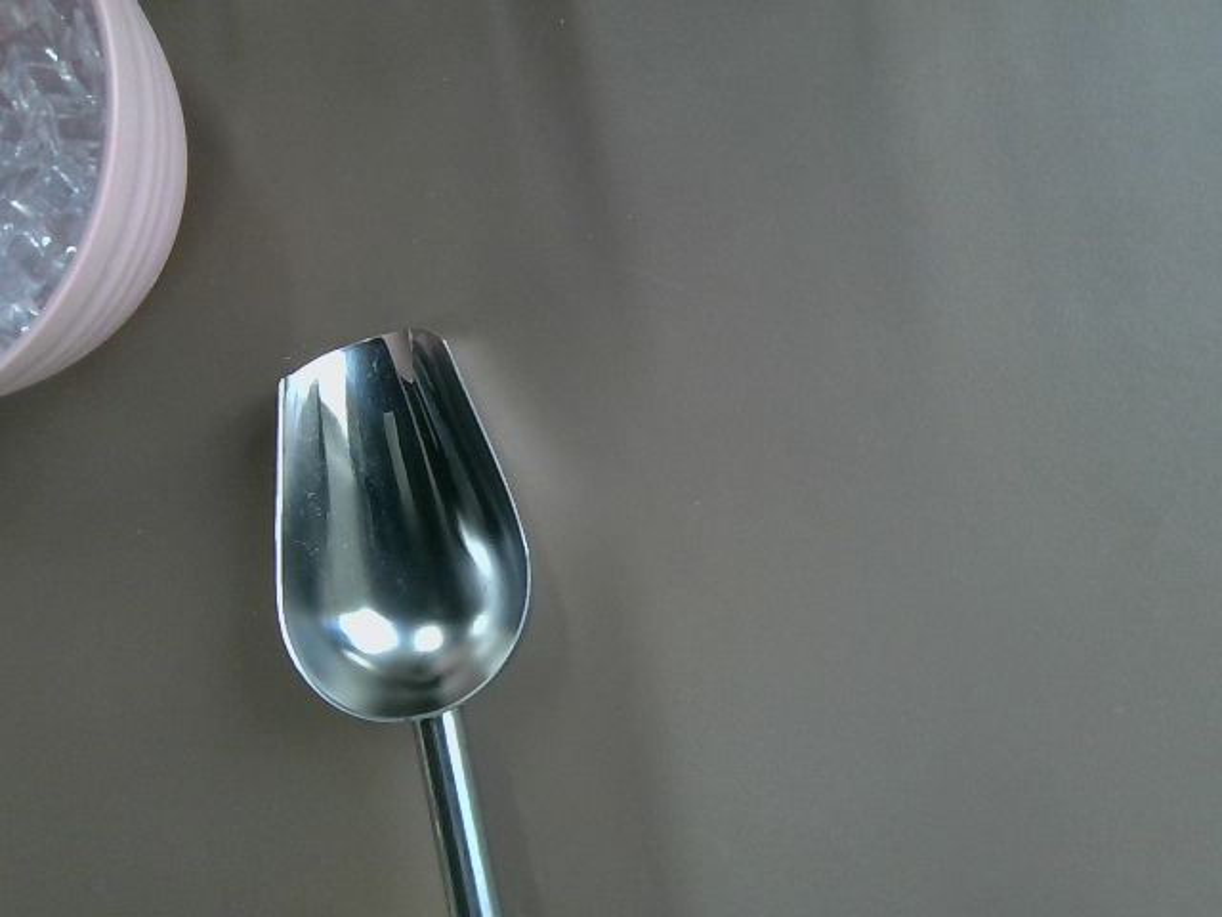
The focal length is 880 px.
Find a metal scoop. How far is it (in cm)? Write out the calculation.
Pixel: (398, 554)
Endpoints: (279, 624), (524, 624)
Span in pixels = 524 - 279 = 245 px
Real span: about 9.3 cm
Distance = focal length * real span / span in pixels = 880 * 9.3 / 245 = 33.4 cm
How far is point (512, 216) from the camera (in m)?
0.348
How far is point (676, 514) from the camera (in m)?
0.345
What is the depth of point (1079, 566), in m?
0.327
